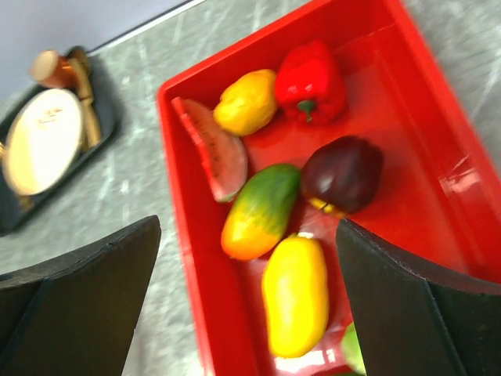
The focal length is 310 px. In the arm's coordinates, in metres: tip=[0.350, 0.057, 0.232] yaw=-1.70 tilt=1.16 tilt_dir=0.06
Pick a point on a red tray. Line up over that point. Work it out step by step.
Red tray: pixel (435, 207)
Going straight down, the gripper lands at: (333, 247)
Offset right in the image ≈ 0.104 m
Offset up in the image ≈ 0.037 m
Image right, in the arm's axes = (cos(yaw), sin(yaw)) = (cos(-1.70), sin(-1.70)) = (-0.129, -0.992)
Image up, in the arm's axes = (-sin(yaw), cos(yaw)) = (0.992, -0.129)
Move = offset right * image right + offset up * image up = 0.104 * (-0.129, -0.992) + 0.037 * (0.992, -0.129) = (0.023, -0.108) m
Goal = tip + move = (0.350, 0.057) + (0.023, -0.108) = (0.373, -0.051) m
Distance to move = sqrt(0.023^2 + (-0.108)^2) = 0.110 m
Lined up to begin with (within 0.02 m)? 0.110 >= 0.02, so no
